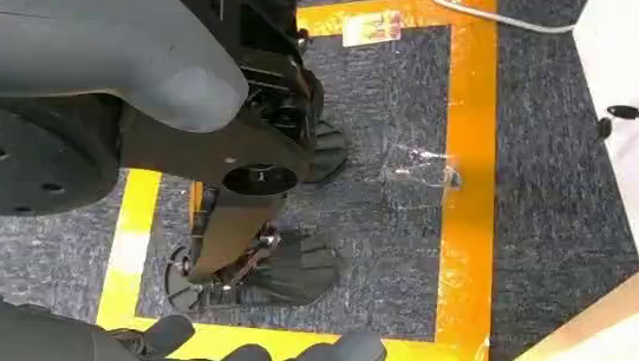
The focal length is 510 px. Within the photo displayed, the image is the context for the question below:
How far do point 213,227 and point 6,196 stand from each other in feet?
0.766

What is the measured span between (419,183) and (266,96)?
1.467 feet

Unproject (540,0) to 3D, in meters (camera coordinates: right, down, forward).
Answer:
(0.310, -0.255, 0.801)

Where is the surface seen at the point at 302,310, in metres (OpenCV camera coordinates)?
(-0.024, 0.174, 0.673)

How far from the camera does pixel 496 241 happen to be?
26.41 inches

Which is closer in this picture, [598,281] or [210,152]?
[210,152]

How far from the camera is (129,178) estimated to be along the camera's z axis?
806 millimetres

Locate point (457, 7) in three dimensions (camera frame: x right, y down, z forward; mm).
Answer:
(201, -257, 821)

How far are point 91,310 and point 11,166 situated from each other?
621 mm

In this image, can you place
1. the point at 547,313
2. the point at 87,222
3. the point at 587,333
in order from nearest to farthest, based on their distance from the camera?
the point at 587,333 → the point at 547,313 → the point at 87,222

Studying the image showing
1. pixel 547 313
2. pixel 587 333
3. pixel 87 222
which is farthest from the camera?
pixel 87 222

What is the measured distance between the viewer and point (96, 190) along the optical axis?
0.703ft

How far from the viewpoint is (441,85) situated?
2.535 feet

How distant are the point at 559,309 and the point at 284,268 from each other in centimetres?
33.2

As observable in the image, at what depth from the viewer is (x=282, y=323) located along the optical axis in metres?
0.671

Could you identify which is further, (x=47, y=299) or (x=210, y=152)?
(x=47, y=299)

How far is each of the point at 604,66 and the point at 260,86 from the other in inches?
21.70

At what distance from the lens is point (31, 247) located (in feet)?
2.583

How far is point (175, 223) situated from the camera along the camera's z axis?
2.496ft

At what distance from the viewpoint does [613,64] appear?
0.663 meters

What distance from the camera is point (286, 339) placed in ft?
2.173

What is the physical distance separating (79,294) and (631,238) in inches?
29.34

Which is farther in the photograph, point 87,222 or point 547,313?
point 87,222
